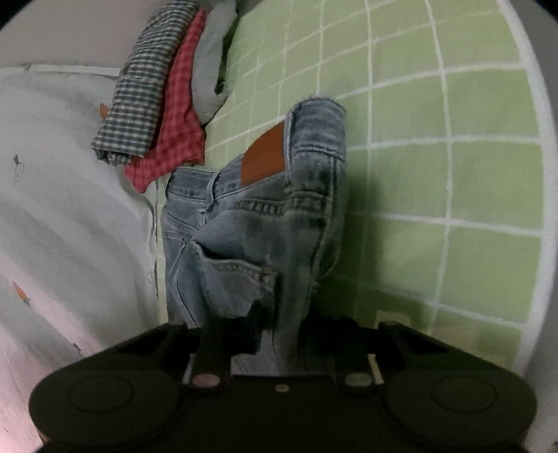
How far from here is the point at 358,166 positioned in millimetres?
131

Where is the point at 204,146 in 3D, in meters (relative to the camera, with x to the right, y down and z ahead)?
(-0.110, -0.130, 0.319)

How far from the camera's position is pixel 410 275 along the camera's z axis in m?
0.108

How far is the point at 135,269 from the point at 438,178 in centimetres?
62.5

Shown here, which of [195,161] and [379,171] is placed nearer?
[379,171]

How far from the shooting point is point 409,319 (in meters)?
0.106

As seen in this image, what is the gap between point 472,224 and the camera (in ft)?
0.276

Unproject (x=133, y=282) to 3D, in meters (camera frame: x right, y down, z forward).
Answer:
(-0.363, 0.092, 0.538)

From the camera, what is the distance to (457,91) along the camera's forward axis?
0.083 m

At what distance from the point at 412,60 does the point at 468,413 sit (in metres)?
0.149

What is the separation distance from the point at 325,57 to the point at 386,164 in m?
0.102

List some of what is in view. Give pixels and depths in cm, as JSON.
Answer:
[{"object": "mat", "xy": [453, 173], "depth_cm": 9.0}]

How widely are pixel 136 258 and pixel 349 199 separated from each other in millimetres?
572

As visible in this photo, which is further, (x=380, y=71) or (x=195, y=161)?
(x=195, y=161)

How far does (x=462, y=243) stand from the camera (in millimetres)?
88

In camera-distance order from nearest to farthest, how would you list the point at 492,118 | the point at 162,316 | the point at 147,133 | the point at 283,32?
the point at 492,118 < the point at 283,32 < the point at 147,133 < the point at 162,316

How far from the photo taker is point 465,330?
0.084 m

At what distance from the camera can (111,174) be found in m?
0.468
